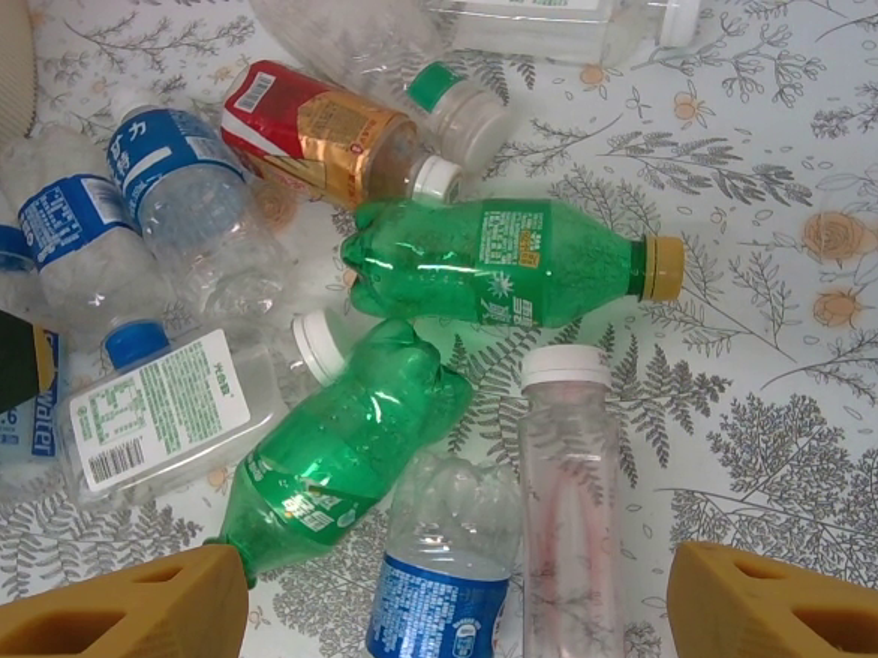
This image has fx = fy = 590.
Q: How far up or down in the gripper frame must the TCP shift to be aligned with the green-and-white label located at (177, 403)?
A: Down 8.0 cm.
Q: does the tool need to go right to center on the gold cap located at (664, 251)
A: Yes.
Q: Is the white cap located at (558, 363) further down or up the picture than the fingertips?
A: Up.
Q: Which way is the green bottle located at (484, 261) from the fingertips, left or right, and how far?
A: Right 1.3 cm.
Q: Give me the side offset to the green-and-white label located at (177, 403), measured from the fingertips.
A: Left 14.0 cm.
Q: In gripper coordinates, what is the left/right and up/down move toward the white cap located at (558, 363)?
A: Right 4.4 cm / down 4.3 cm.
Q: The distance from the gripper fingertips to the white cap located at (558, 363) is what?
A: 17.2 cm.
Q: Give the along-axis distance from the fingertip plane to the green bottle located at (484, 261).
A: 18.9 cm.
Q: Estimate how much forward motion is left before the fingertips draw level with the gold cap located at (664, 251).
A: 19.2 cm.
